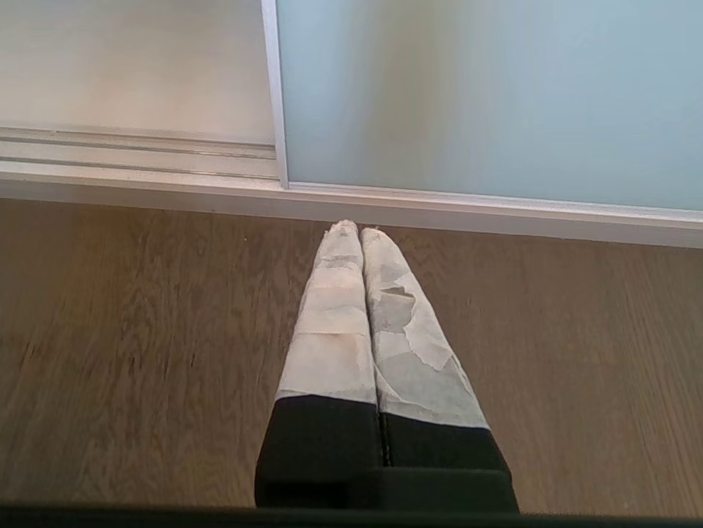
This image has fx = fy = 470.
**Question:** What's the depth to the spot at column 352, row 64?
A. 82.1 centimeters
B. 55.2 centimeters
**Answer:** B.

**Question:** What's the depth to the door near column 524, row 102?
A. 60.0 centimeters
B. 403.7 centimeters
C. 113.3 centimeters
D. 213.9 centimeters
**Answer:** A.

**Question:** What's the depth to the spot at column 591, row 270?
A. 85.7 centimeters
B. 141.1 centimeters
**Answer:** A.

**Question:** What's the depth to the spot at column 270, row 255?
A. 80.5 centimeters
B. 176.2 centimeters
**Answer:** A.

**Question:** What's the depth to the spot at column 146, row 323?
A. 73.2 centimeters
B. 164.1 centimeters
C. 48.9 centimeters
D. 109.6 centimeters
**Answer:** A.

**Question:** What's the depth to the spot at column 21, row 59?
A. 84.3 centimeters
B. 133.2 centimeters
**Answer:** A.

